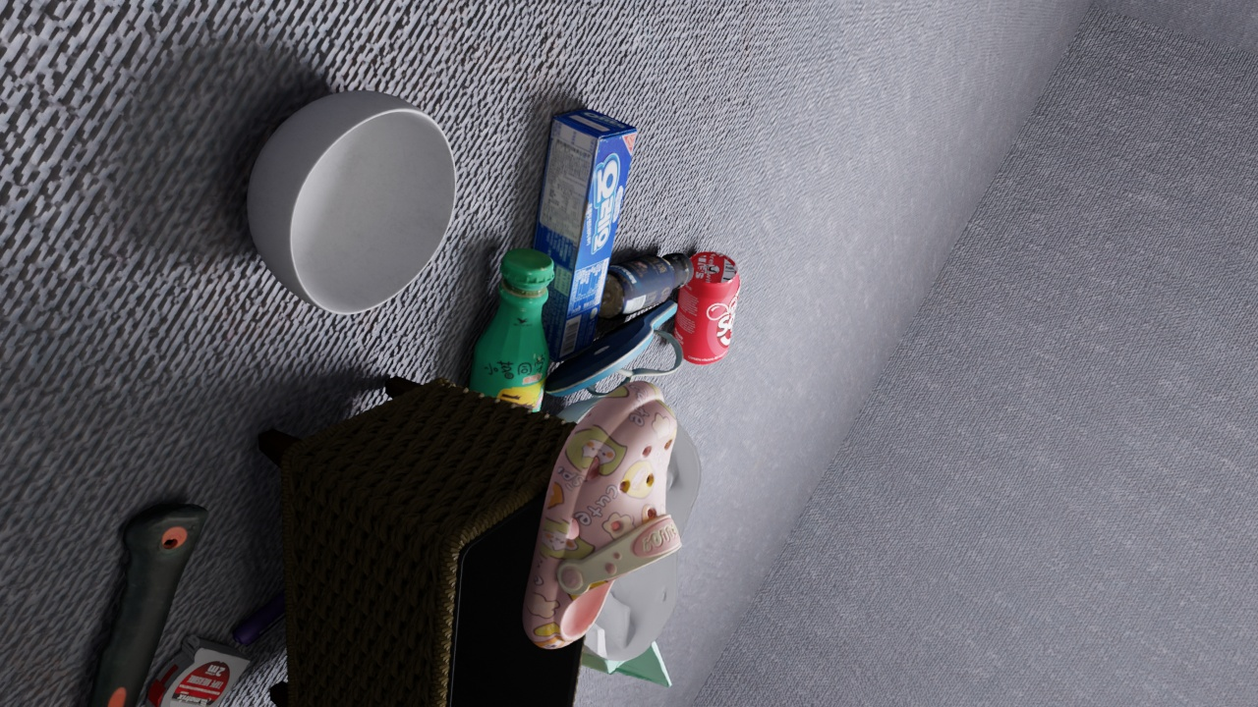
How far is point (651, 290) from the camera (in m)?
0.947
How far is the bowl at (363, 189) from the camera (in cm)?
54.9
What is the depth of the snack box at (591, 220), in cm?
81.1
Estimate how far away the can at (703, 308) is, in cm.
114.6
